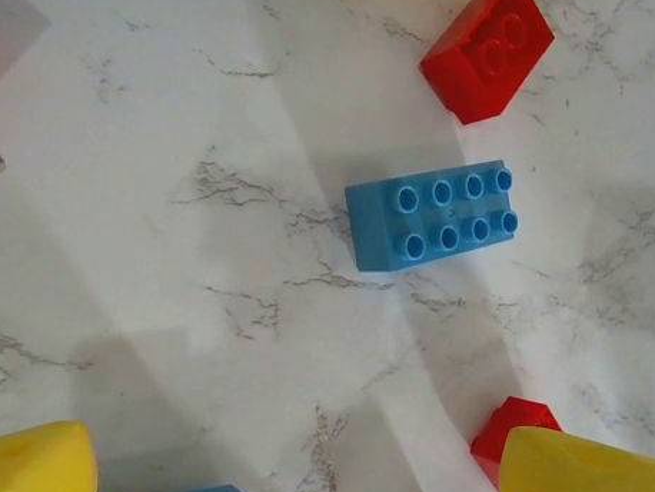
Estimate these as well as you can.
Prompt: If this picture were rotated 90 degrees counterclockwise, which of the eight-stud blue lego @ (x=414, y=220) or the red lego @ (x=476, y=66) would be further left?
(A) the eight-stud blue lego
(B) the red lego
Response: B

Prompt: Is there more horizontal room between the red lego @ (x=476, y=66) and the right edge of the photo than between it and the left edge?
(A) yes
(B) no
Response: B

